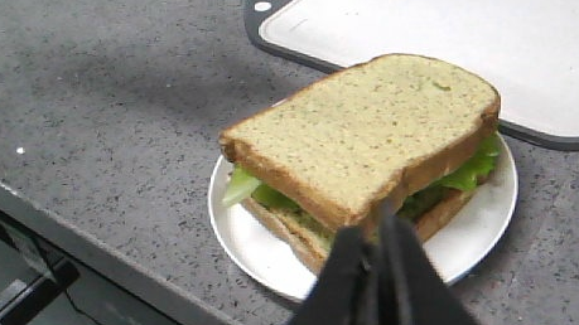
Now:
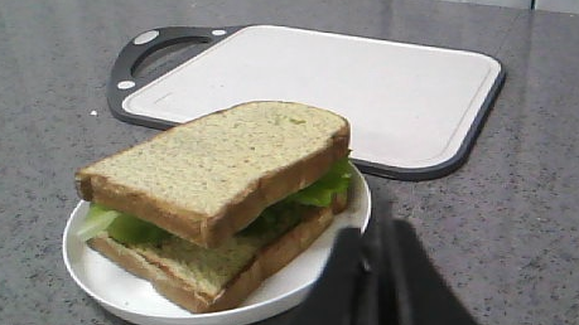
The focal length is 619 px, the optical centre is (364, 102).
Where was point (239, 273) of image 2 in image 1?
hidden
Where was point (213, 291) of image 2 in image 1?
hidden
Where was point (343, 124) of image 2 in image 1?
[493, 97]
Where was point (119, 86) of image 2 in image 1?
[255, 7]
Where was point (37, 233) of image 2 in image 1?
[184, 175]
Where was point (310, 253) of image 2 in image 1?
[448, 230]
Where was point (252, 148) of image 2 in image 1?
[395, 122]
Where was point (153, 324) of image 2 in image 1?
[292, 297]
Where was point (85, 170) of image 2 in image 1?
[228, 132]
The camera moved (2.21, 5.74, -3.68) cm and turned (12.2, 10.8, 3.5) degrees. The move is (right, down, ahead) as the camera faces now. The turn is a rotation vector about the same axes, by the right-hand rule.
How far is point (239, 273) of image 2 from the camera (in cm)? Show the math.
Same point in image 1: hidden, so can't triangulate
Depth ~ 33.3 cm
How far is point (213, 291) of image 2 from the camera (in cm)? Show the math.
Same point in image 1: hidden, so can't triangulate
Depth ~ 32.2 cm
